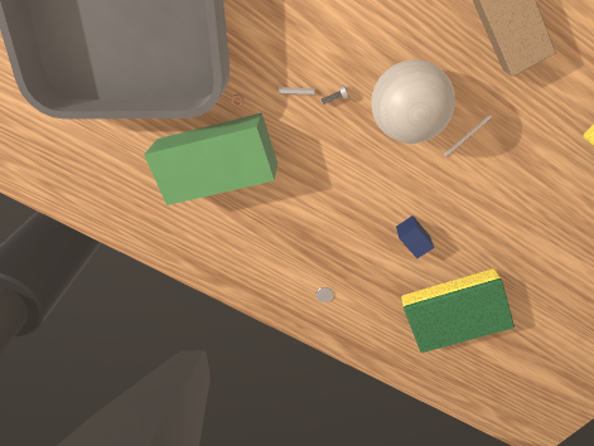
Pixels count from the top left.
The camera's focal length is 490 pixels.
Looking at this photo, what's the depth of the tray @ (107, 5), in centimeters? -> 40.4
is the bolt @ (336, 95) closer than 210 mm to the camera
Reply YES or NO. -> NO
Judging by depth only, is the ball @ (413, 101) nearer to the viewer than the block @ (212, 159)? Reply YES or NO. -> YES
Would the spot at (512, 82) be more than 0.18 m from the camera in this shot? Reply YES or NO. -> YES
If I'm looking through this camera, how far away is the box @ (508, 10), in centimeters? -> 36.8
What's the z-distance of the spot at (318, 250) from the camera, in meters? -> 0.516
